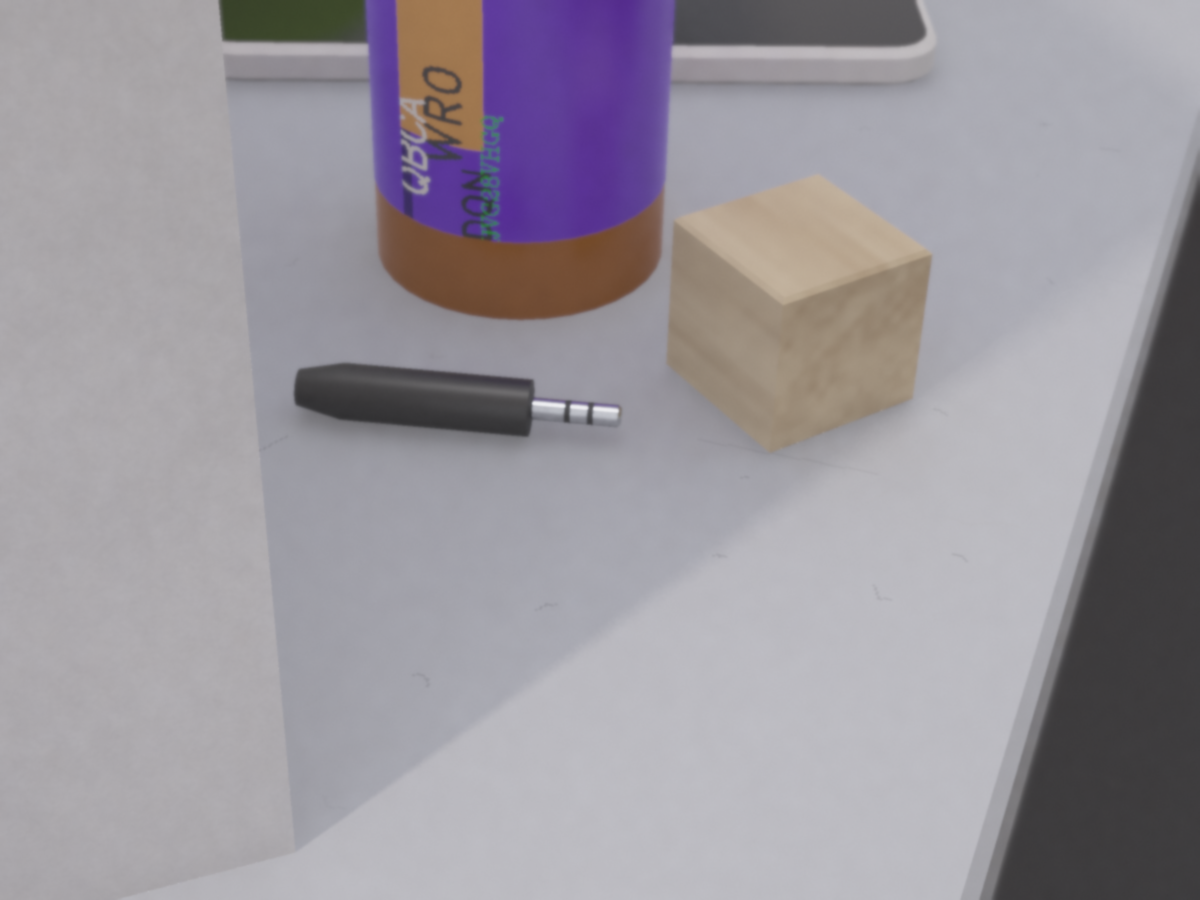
I'd like the distance from the camera to point (805, 674). Answer in inches. Roughly is fine. Answer in JSON. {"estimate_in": 11}
is the plug near (439, 399) nearer to camera compared to point (828, 799)
Answer in JSON. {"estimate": false}
Which one is farther, camera-wise: the cube near (796, 310) or point (933, 864)? Answer in JSON. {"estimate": "cube near (796, 310)"}
Between point (414, 778) and point (766, 210), which is nearer the lens? Answer in JSON. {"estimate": "point (414, 778)"}
